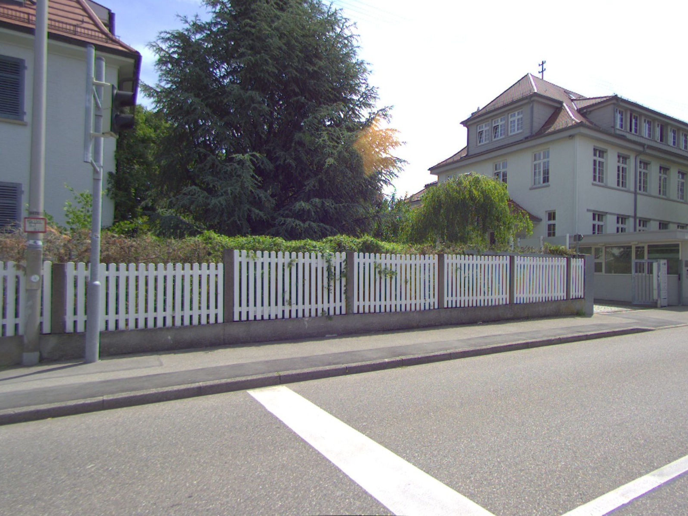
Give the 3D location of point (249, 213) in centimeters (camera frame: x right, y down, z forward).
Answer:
(-284, -129, 1283)

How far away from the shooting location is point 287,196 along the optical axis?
15.0 m

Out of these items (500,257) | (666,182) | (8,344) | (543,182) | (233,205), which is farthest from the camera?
(666,182)

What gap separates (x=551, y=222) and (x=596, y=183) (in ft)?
14.4

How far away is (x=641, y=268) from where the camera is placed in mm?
17577

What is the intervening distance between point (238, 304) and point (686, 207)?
3256 cm

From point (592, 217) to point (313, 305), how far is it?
68.1 feet

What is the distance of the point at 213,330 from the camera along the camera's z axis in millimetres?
7302

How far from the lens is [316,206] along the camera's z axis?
43.1ft

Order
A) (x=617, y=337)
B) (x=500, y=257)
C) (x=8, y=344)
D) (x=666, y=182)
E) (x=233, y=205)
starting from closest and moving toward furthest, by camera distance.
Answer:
(x=8, y=344) < (x=617, y=337) < (x=500, y=257) < (x=233, y=205) < (x=666, y=182)

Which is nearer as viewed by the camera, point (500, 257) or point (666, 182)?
point (500, 257)

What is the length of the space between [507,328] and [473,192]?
4.72 m

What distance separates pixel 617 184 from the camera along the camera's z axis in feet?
79.4

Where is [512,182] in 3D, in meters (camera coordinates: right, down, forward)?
(10.22, -4.38, 25.31)

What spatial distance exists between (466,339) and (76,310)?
6.50 metres

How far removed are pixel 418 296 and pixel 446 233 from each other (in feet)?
12.7

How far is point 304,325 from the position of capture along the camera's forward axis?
8099 mm

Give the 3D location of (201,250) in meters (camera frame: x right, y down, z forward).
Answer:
(-2.54, -0.13, 7.63)

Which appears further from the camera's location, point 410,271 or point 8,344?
point 410,271

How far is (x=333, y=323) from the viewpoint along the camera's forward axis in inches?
331

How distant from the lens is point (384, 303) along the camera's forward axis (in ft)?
29.8

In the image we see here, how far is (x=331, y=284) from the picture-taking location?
8.61 m

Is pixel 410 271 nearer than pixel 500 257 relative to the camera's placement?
Yes
